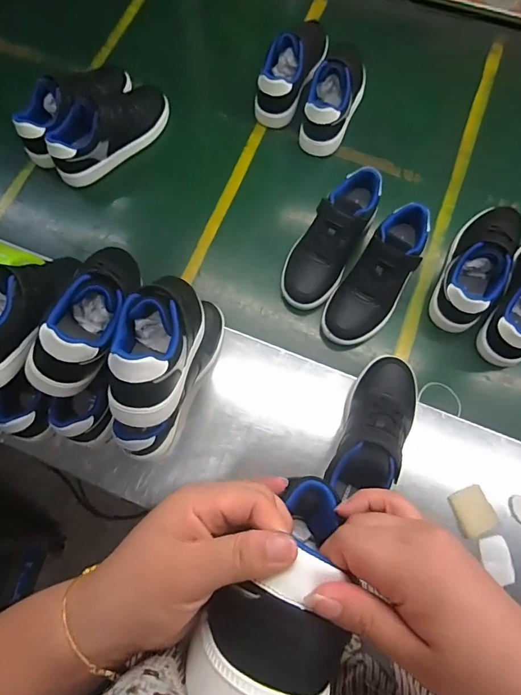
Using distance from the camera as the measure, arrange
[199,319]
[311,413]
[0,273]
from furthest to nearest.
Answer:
[311,413]
[199,319]
[0,273]

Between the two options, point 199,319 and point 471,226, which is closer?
point 199,319

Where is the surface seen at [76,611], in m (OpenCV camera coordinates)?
(-0.090, 0.128, 0.209)

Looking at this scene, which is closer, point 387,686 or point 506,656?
point 506,656

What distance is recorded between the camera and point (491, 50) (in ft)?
2.631

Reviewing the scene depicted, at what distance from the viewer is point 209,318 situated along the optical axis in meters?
0.575

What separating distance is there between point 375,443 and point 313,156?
51.6 cm

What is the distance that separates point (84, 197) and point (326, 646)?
29.05 inches

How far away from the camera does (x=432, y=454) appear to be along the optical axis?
0.566 meters

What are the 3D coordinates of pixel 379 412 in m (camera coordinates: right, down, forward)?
(0.140, 0.077, 0.506)

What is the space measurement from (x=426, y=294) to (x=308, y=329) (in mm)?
191

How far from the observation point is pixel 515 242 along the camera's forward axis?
1.993ft

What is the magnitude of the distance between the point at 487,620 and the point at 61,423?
0.456 meters

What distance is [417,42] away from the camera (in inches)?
32.29

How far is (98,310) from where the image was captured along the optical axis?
0.488m

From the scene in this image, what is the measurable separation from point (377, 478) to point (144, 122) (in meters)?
0.663

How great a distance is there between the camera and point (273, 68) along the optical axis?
738mm

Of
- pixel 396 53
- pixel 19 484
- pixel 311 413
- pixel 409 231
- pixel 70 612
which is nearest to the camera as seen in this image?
pixel 70 612

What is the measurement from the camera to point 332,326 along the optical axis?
2.029ft

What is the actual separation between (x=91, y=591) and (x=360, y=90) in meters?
0.842

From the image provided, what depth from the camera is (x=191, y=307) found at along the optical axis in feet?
1.743

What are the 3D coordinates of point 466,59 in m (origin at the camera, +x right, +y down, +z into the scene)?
(0.388, -0.542, 0.807)
